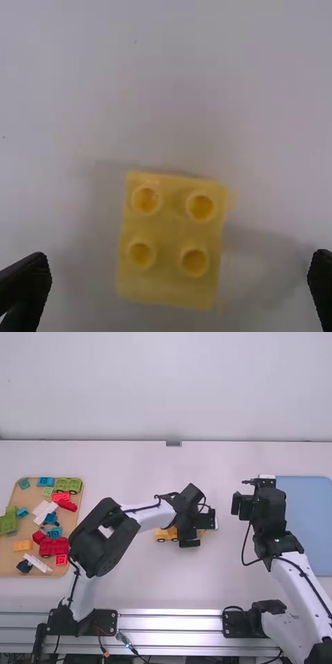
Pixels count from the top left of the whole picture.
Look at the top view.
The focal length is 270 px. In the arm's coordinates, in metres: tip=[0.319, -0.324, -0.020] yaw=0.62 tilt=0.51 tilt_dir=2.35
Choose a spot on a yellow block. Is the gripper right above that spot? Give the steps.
Yellow block: at (168, 240)
Spot straight below the gripper: (182, 258)
Error right in the image ≈ -0.002 m
Error up in the image ≈ 0.010 m
Image right, in the arm's axes = (cos(yaw), sin(yaw)) = (cos(0.62), sin(0.62)) = (0.814, 0.581)
Image up, in the arm's axes = (-sin(yaw), cos(yaw)) = (-0.581, 0.814)
Move = error right × image right + error up × image up = -0.002 × (0.814, 0.581) + 0.010 × (-0.581, 0.814) = (-0.007, 0.007) m
New position = tip + move = (0.319, -0.324) + (-0.007, 0.007) = (0.312, -0.317) m
Distance to move = √((-0.007)² + 0.007²) = 0.010 m
Lined up (within 0.02 m)? 0.010 < 0.02, so yes
